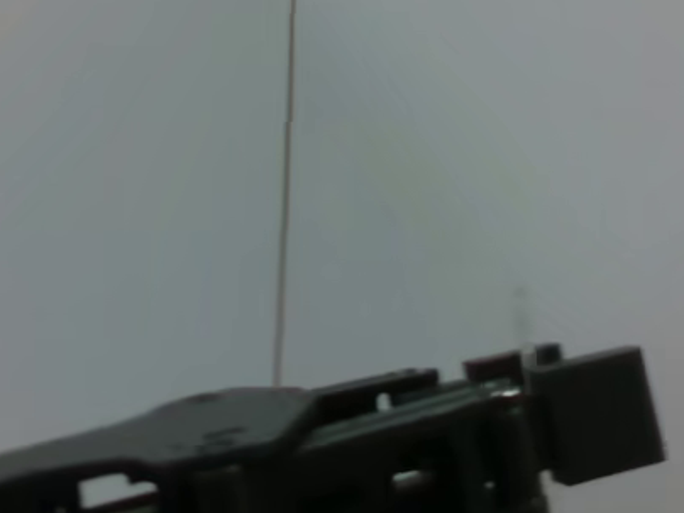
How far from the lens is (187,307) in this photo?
1.923ft

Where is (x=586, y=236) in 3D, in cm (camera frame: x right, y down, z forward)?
(11.6, -1.0, 48.8)

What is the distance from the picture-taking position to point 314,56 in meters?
0.579

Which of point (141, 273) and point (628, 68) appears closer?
point (628, 68)

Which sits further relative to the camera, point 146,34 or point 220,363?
point 146,34

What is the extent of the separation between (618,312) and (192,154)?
26.7 cm

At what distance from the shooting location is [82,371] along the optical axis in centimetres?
61.2

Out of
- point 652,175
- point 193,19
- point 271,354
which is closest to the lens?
point 652,175

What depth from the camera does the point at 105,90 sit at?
647mm

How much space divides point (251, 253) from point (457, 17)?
171 mm

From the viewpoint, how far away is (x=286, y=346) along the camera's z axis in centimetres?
55.2

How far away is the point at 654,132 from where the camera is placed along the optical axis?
1.584 feet

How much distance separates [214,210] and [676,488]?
0.944 ft

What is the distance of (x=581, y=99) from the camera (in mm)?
502

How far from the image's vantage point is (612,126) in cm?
49.2

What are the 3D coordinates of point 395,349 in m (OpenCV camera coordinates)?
(0.027, 0.047, 0.523)

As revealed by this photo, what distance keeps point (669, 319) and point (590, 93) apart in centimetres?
11.6

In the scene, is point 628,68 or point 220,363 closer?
point 628,68

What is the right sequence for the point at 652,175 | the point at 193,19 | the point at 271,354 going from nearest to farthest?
the point at 652,175 < the point at 271,354 < the point at 193,19

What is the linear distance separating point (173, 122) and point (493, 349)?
0.807 ft

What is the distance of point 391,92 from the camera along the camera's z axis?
21.71 inches

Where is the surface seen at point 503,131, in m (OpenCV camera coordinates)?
(0.082, -0.064, 0.518)

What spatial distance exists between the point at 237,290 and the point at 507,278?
15.6cm
